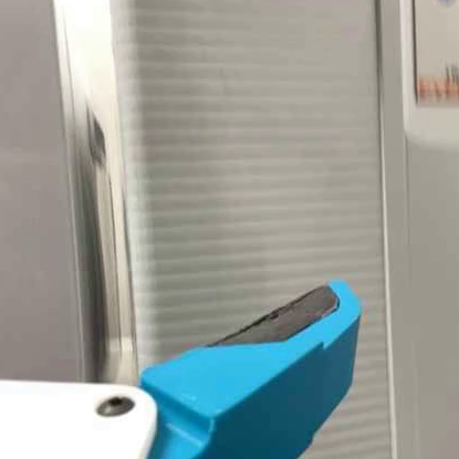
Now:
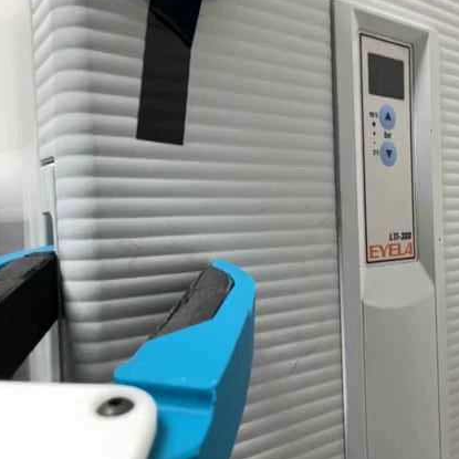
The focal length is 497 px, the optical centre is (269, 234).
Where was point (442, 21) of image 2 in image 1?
out of view
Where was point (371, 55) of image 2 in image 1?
out of view
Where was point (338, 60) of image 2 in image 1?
out of view
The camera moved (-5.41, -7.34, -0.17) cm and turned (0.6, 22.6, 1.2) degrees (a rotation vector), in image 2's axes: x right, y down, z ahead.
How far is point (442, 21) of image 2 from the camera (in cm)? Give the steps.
In image 1: out of view, so can't triangulate
Estimated depth: about 15.4 cm
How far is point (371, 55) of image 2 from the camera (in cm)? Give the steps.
In image 1: out of view, so can't triangulate
Estimated depth: about 14.2 cm
